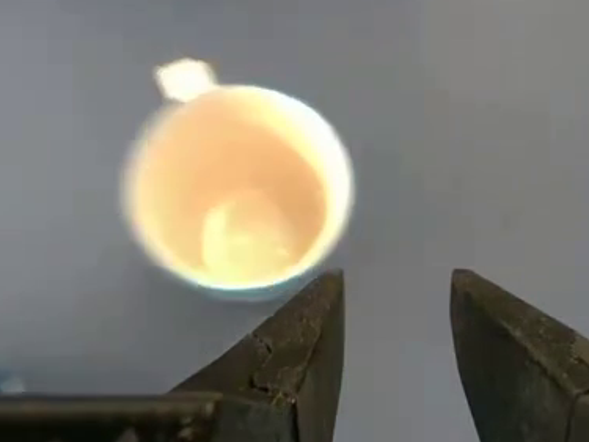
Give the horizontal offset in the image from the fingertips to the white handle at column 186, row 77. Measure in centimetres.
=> From here, 8 cm to the left.
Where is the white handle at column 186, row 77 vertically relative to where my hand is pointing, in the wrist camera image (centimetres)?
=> Target offset 3 cm up.
